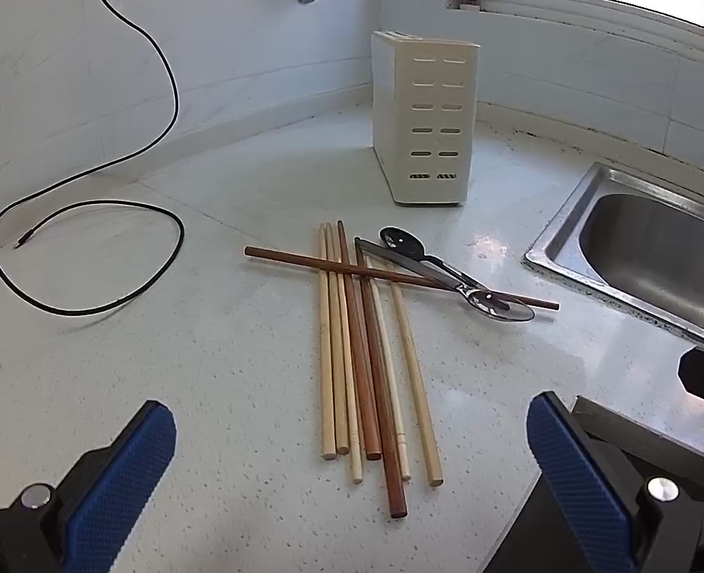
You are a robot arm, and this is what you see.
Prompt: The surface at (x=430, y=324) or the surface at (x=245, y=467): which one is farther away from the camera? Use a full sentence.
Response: In this photo, of the surface at (x=430, y=324) and the surface at (x=245, y=467), the more distant one is the surface at (x=430, y=324).

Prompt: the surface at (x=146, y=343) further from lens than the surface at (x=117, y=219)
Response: No

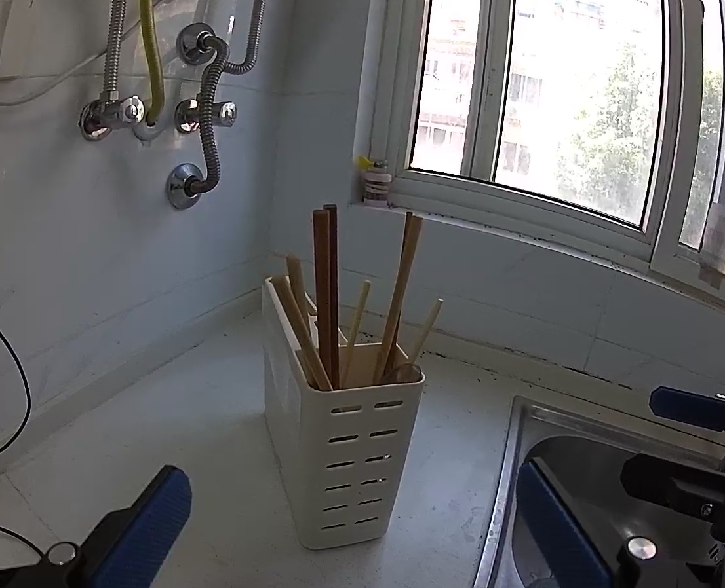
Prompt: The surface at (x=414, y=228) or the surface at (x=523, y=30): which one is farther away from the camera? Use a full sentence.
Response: In this photo, of the surface at (x=414, y=228) and the surface at (x=523, y=30), the more distant one is the surface at (x=523, y=30).

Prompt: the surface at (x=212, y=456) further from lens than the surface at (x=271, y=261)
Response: No

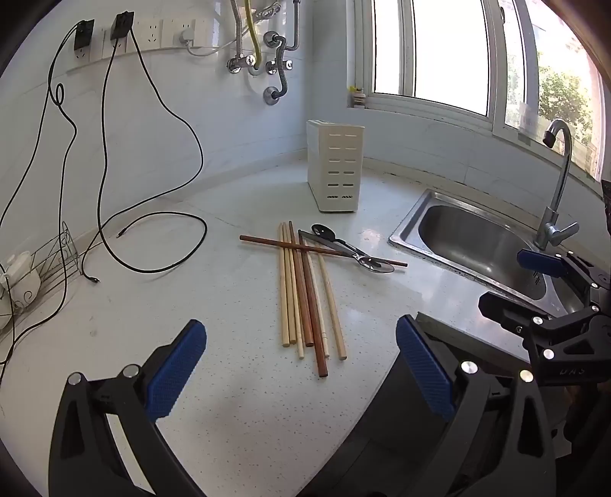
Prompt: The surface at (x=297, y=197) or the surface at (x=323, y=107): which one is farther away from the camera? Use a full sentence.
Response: In this photo, of the surface at (x=297, y=197) and the surface at (x=323, y=107), the more distant one is the surface at (x=323, y=107).

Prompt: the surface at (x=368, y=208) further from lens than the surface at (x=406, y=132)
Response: No

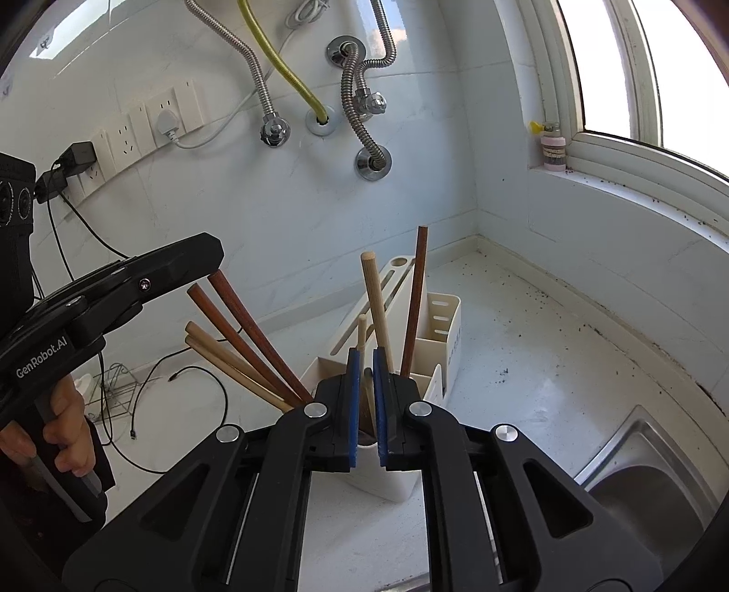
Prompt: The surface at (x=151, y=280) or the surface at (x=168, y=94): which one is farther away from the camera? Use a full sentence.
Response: In this photo, of the surface at (x=151, y=280) and the surface at (x=168, y=94), the more distant one is the surface at (x=168, y=94).

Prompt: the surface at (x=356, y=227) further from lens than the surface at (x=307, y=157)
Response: Yes

